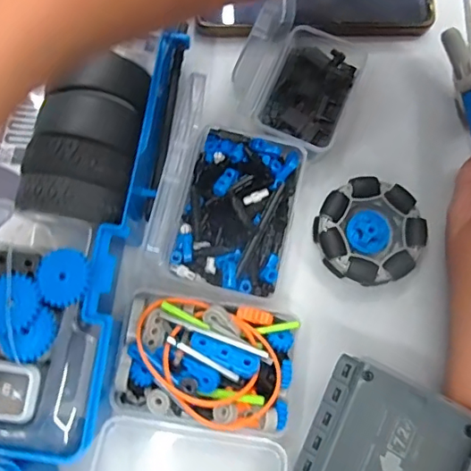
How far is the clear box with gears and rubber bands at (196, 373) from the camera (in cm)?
28.5
